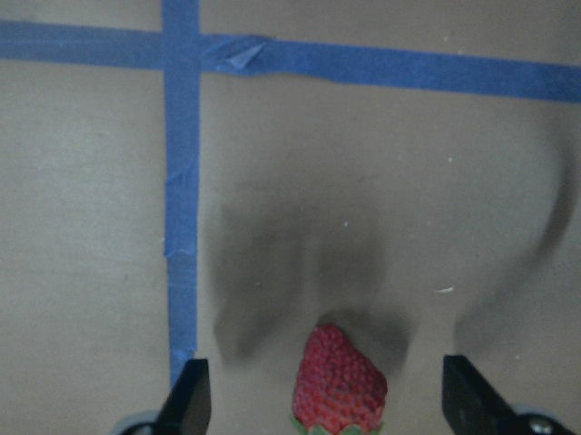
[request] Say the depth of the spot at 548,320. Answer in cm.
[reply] 15.0 centimetres
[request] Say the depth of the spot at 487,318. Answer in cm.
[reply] 14.9 centimetres
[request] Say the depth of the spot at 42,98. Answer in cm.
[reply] 11.9 centimetres
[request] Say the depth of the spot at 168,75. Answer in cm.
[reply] 11.8 centimetres
